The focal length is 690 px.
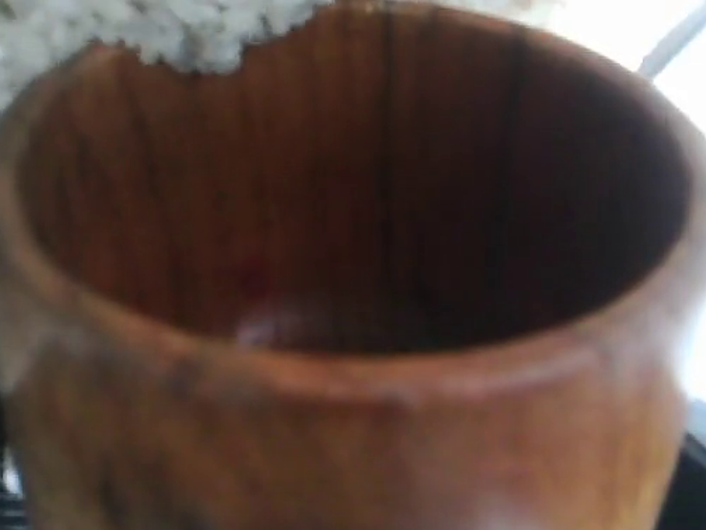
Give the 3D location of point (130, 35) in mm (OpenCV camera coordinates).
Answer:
(-28, -28, 84)

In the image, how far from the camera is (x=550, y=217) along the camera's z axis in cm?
9.6

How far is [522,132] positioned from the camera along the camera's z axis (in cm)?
9.5

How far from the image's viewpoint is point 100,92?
0.273 ft

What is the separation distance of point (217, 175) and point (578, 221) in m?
0.051

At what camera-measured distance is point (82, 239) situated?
0.276ft

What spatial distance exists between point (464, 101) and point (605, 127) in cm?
2.0

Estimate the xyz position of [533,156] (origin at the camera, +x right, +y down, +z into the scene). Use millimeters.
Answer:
(25, -15, 95)

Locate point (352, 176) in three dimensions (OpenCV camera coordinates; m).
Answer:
(0.000, -0.014, 0.107)

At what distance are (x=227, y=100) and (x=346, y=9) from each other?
21 mm

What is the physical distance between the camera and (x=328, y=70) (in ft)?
0.323

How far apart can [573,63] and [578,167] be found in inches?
0.52

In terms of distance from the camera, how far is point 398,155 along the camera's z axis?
0.344 feet

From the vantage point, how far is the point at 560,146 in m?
0.092

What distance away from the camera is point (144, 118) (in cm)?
9.0

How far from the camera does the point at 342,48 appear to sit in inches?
3.81

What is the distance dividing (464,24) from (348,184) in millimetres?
30
